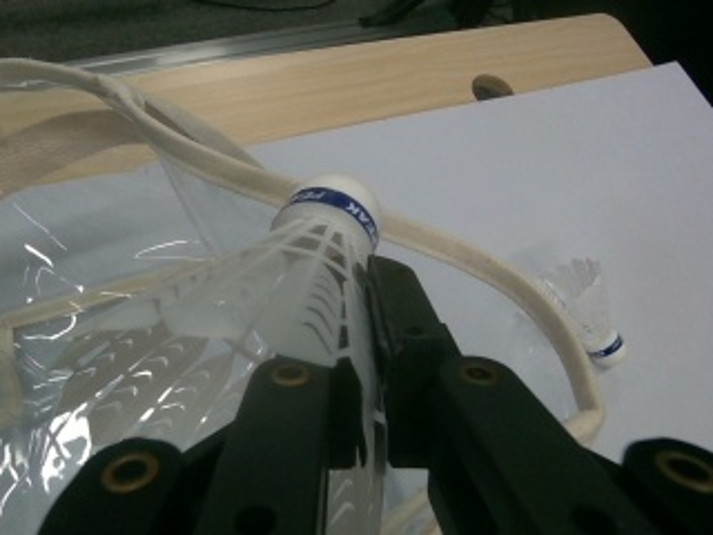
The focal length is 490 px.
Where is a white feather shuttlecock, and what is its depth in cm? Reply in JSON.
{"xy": [580, 277], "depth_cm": 35.7}
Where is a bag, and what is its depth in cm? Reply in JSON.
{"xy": [12, 228], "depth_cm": 30.5}
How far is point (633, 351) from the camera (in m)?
0.385
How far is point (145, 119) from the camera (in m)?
0.161
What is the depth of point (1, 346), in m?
0.275
